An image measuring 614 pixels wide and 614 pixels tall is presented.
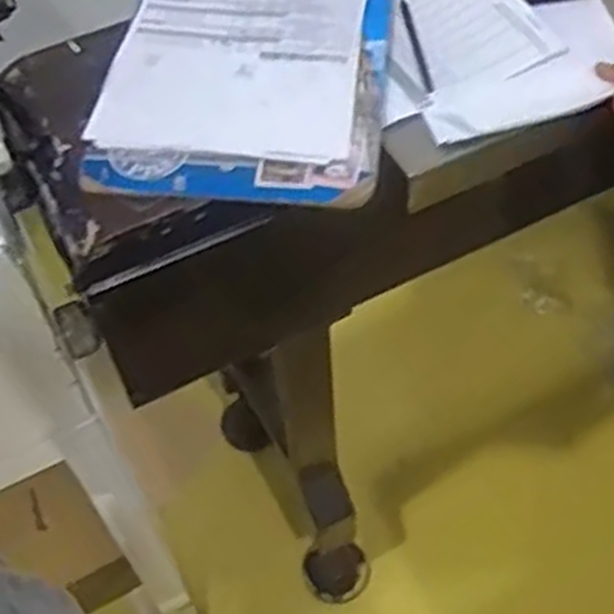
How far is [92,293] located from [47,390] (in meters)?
0.092

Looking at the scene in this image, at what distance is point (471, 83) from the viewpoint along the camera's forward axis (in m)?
0.823

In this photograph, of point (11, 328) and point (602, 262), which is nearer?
point (11, 328)

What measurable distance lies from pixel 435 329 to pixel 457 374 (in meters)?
0.100

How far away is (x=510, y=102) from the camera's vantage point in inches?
31.48

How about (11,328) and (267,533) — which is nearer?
(11,328)

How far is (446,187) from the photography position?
81.4 cm

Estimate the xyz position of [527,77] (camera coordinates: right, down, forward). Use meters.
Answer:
(0.202, -0.211, 0.821)

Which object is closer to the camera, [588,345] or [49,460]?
[49,460]

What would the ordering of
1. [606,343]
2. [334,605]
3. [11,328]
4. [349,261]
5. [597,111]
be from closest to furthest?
[11,328], [597,111], [349,261], [334,605], [606,343]

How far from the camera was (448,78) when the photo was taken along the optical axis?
0.838 m

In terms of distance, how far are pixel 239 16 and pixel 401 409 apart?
1.003 meters

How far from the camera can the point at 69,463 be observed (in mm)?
892

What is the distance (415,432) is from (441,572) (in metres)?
0.280

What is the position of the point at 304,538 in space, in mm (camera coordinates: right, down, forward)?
(-3, 386, 1530)

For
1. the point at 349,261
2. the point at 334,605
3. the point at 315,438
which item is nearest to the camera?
the point at 349,261

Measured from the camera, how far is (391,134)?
789mm

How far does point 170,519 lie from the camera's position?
1.560 meters

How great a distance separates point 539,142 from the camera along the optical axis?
81.7 cm

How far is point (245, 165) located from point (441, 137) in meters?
0.173

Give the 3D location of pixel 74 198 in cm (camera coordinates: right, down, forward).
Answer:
(-19.4, -9.1, 77.5)

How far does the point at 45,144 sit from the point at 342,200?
26.7cm

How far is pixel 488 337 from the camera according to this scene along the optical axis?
177.2 centimetres
